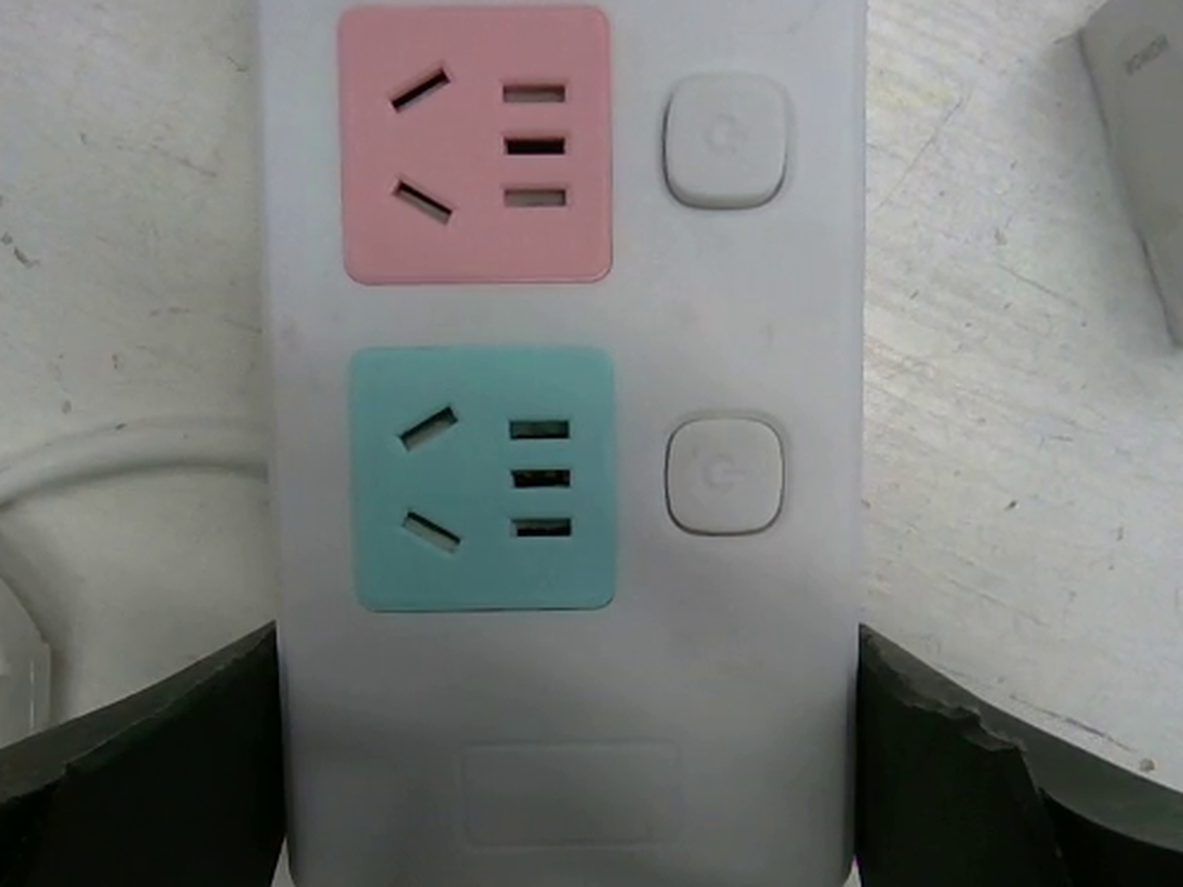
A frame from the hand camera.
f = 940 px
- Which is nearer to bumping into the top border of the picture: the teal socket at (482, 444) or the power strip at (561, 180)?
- The power strip
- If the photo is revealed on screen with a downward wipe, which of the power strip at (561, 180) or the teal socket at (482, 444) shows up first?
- The power strip
